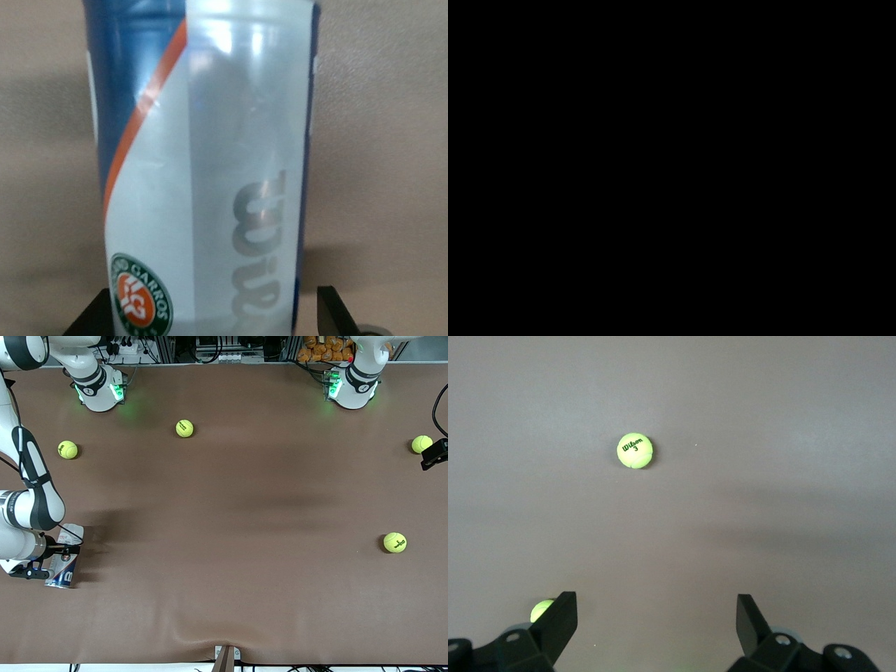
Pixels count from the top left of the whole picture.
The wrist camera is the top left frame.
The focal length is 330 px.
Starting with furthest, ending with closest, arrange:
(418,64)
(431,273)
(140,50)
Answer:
(431,273) > (418,64) > (140,50)

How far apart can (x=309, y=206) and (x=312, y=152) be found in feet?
0.087

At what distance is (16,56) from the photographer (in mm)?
152

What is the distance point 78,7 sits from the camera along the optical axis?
145 millimetres

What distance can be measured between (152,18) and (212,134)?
0.032 meters

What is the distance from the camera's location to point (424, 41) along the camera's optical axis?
0.139 meters

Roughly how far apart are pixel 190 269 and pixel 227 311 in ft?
0.064

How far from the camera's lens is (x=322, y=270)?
16.9 centimetres

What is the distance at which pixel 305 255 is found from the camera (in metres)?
0.167

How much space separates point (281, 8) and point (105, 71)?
5.1cm

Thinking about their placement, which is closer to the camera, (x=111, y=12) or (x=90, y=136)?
(x=111, y=12)

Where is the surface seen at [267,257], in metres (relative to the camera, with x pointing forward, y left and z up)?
(0.105, -0.014, -0.028)

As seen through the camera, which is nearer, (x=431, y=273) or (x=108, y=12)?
(x=108, y=12)

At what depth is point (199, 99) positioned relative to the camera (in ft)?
0.288

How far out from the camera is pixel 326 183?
15.7 centimetres

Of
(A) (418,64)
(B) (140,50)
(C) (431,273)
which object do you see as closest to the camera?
(B) (140,50)

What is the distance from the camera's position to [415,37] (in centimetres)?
13.9

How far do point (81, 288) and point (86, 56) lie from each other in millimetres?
118

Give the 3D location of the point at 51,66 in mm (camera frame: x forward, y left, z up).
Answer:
(152, 76, 45)

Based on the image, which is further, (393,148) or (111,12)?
(393,148)

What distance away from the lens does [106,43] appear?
0.089 m

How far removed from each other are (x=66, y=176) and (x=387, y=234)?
0.160 metres

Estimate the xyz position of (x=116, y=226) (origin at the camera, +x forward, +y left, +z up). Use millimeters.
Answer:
(103, 32, -18)
